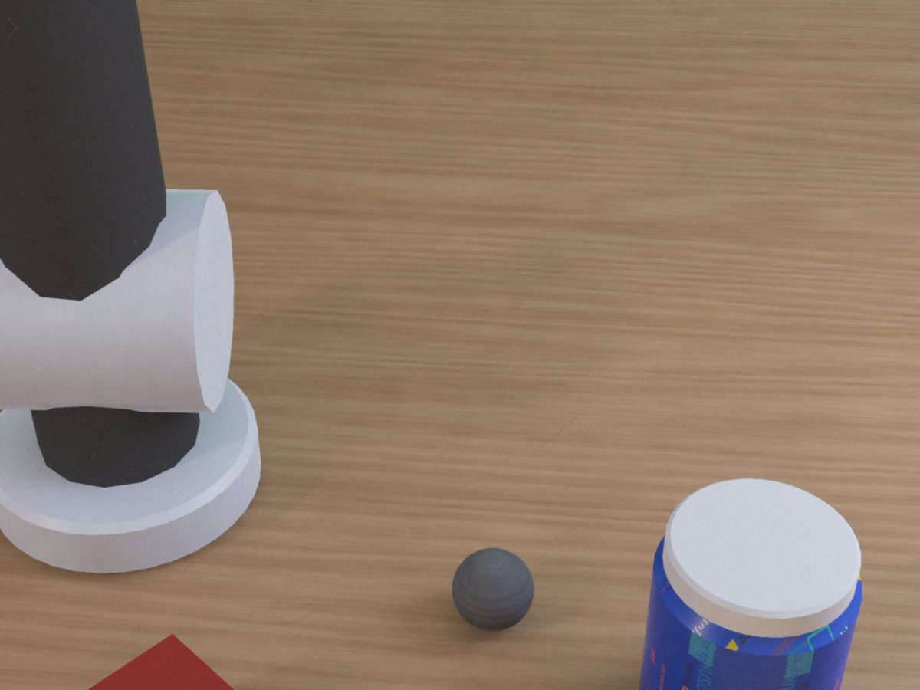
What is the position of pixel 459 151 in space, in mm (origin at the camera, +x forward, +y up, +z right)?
(1095, 140, 0)

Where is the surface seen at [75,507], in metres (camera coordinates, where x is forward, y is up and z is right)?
(0.755, -0.081, -0.192)

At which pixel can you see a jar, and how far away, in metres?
[752, 592], 0.598 metres

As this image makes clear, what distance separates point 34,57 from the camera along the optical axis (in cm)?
60.9

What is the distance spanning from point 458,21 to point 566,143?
0.21m

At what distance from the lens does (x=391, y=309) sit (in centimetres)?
94.4

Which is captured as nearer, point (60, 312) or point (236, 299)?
point (60, 312)

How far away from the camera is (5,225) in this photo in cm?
67.2

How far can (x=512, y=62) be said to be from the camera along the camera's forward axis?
120.3cm

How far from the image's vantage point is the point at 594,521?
0.80 meters

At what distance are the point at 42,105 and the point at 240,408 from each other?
23.9 centimetres

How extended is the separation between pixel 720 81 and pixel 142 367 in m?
0.63

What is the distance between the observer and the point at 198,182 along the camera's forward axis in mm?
1061

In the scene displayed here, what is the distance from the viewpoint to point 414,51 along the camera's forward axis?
121.7 centimetres

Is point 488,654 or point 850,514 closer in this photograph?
point 488,654

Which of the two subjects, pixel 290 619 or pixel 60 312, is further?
pixel 290 619

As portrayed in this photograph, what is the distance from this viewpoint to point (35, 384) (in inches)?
28.01

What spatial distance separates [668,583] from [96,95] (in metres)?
0.31
